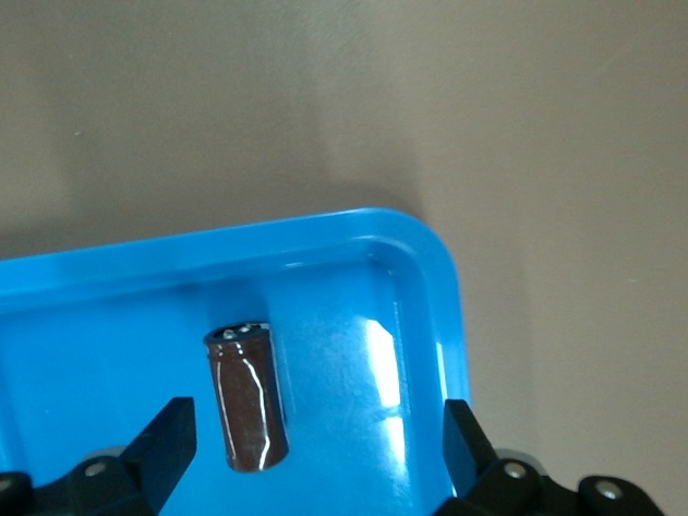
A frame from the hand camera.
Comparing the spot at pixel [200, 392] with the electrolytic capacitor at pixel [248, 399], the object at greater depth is the spot at pixel [200, 392].
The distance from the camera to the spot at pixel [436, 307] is 17.5 centimeters.
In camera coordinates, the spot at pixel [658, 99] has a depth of 19.9 centimeters.
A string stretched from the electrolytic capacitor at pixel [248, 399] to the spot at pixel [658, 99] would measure 23.4 centimeters.
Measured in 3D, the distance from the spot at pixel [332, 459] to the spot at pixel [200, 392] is 7.5 centimeters.
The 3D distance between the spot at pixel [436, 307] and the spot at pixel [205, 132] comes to 12.9 centimeters.
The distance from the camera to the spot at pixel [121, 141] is 19.2 centimeters.
